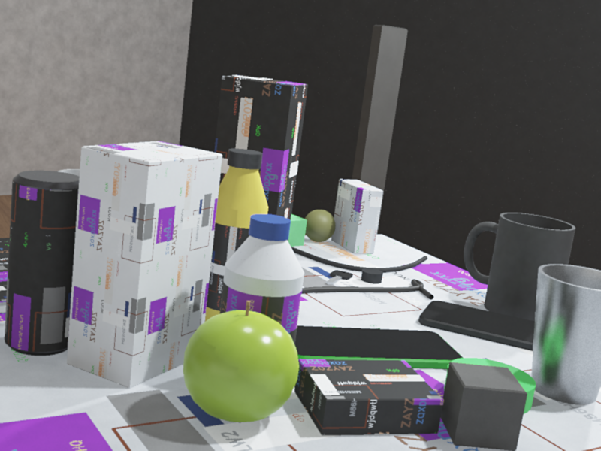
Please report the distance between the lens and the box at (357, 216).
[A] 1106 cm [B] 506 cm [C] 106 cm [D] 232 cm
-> C
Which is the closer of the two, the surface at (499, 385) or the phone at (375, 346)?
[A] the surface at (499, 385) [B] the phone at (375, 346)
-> A
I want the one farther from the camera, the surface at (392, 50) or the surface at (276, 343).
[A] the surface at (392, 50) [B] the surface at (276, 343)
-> A
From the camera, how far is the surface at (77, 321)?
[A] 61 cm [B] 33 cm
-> A
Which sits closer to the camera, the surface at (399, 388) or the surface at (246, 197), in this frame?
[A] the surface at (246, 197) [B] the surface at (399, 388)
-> B
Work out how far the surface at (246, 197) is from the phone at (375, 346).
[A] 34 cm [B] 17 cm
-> B
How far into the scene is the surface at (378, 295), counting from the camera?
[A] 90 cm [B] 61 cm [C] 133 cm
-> A
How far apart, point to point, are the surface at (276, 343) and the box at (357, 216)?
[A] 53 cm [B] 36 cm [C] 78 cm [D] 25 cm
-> A
